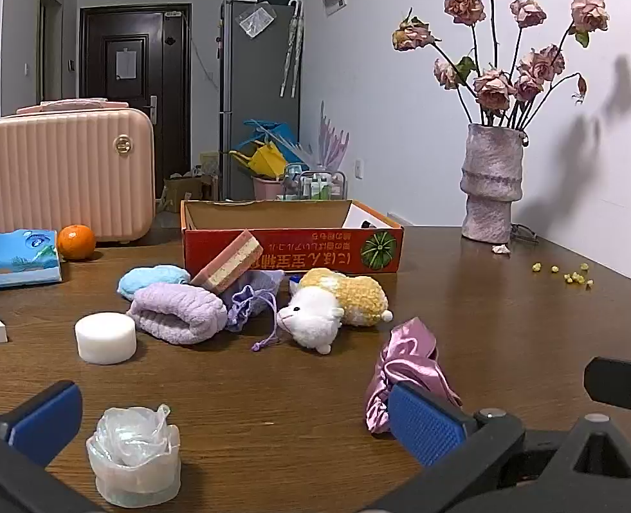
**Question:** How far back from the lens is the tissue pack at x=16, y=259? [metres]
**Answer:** 0.557 metres

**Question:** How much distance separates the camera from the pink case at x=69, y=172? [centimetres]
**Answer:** 71.8 centimetres

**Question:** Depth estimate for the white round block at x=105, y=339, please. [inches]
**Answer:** 16.2 inches

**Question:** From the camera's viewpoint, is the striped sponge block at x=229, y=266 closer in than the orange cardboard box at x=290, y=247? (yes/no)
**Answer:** Yes

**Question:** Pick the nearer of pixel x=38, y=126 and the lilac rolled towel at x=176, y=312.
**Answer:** The lilac rolled towel at x=176, y=312

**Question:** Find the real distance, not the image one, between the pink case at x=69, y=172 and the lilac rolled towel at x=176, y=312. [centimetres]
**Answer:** 42.7 centimetres

